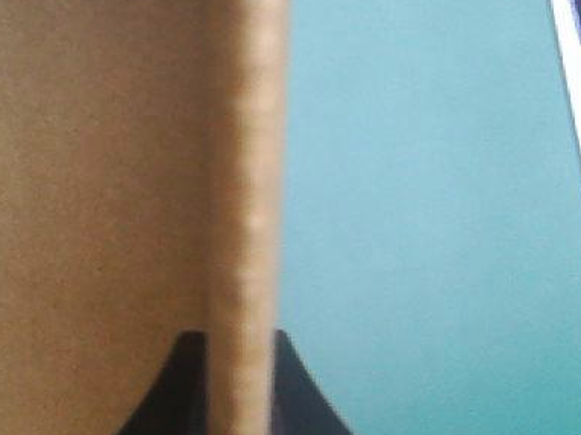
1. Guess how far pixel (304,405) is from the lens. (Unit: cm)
~9.6 cm
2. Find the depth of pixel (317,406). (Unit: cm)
~9.6 cm
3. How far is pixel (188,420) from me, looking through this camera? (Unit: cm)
~9.0 cm
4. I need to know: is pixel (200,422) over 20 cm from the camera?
no
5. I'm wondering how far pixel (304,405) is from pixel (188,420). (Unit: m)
~0.015 m
